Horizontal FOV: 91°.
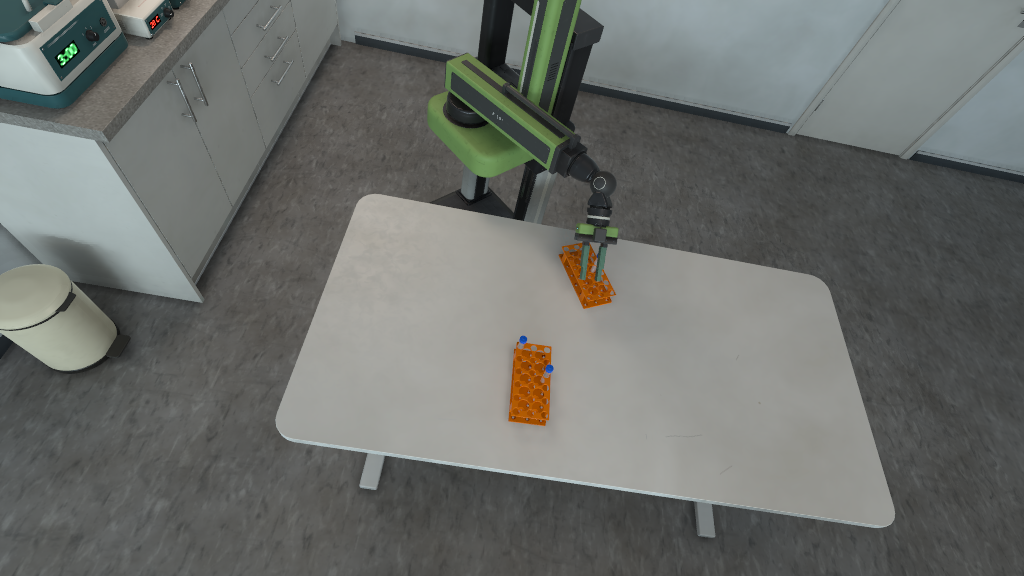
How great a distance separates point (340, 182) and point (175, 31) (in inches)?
40.18

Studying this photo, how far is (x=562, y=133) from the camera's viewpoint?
1.395 m

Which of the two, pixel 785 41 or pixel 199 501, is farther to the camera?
pixel 785 41

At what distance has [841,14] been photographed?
2.837 m

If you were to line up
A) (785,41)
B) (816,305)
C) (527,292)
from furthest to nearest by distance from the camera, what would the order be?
1. (785,41)
2. (816,305)
3. (527,292)

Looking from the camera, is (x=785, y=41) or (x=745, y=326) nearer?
(x=745, y=326)

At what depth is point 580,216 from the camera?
274.2 cm

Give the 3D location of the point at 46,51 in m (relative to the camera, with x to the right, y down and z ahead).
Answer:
(-1.194, -0.607, 1.285)

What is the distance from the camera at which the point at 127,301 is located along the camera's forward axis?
206.3 centimetres

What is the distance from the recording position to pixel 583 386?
135.6 cm

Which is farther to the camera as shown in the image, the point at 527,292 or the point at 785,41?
the point at 785,41

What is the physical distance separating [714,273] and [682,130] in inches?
78.57

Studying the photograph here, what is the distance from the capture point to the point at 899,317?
2.710 m

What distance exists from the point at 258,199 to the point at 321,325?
56.94 inches

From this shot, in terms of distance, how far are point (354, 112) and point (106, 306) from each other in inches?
62.20

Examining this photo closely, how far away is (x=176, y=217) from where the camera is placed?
6.003 feet

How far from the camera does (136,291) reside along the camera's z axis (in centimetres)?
208.8

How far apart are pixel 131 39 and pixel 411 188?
1288 mm

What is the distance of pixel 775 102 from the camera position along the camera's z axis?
10.895ft

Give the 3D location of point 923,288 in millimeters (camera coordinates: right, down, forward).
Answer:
(2352, 3, 2864)

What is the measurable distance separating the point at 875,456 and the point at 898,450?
46.45 inches

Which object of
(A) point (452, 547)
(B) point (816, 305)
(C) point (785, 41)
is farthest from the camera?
(C) point (785, 41)

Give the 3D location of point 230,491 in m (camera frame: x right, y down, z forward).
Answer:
(-0.981, 0.709, 1.746)
